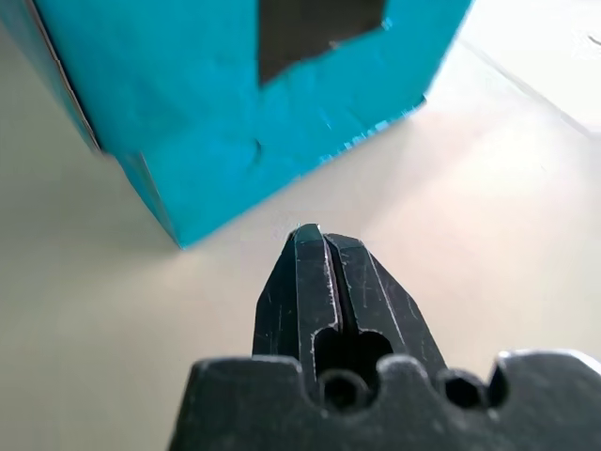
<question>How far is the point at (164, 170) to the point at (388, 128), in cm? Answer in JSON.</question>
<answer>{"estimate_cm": 13.5}</answer>
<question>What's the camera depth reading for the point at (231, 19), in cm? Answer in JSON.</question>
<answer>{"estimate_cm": 9.4}</answer>
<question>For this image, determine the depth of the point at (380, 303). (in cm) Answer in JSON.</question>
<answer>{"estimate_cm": 6.8}</answer>
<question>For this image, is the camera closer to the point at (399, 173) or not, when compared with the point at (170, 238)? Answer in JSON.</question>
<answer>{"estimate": false}</answer>
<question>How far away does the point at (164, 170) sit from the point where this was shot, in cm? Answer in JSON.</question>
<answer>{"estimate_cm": 12.2}</answer>
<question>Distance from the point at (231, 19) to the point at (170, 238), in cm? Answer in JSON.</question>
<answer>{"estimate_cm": 9.8}</answer>
